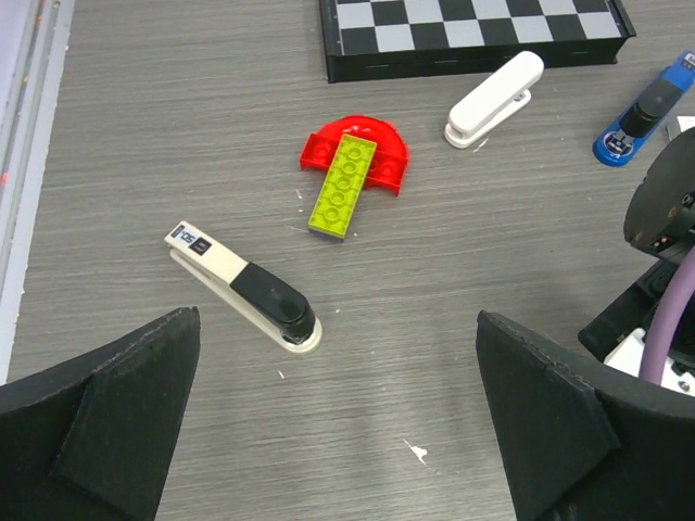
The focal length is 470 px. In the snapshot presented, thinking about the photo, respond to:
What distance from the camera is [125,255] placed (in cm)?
41.3

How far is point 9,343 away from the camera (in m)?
0.38

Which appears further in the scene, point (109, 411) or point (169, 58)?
point (169, 58)

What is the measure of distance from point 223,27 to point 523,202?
37.5cm

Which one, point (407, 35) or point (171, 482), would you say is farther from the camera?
point (407, 35)

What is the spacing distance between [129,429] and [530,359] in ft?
0.29

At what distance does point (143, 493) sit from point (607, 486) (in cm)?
9.6

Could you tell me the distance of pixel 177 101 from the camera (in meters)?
0.48

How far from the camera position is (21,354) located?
1.242 ft

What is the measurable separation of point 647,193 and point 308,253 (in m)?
0.27

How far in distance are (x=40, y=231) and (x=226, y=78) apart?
0.23m

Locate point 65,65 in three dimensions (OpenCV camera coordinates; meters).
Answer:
(-0.302, -0.209, 0.497)

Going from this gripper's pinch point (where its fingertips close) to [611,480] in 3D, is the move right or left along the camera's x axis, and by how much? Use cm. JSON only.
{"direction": "right", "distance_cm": 4.6}

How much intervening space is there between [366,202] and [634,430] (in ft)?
1.24

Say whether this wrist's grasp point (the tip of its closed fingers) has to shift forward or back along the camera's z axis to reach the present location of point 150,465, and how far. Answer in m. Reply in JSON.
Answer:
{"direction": "back", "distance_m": 0.038}

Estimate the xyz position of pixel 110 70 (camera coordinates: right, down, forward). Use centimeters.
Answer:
(-25.2, -20.3, 49.5)

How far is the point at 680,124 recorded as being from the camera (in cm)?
45.5

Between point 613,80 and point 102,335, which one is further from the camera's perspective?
point 613,80

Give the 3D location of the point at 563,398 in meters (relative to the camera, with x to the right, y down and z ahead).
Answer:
(0.042, 0.027, 0.091)

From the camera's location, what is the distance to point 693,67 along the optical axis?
1.488 ft

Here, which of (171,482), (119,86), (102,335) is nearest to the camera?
(171,482)

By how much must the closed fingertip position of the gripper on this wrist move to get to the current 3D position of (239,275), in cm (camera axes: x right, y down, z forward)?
(-7.8, -0.8, 20.2)

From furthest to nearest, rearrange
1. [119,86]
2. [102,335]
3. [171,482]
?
[119,86]
[102,335]
[171,482]

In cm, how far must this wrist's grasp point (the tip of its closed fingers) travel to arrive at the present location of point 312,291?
25.5

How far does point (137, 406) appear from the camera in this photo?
0.341 ft

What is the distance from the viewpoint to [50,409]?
7.4 centimetres

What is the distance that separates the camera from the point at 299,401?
36.7cm
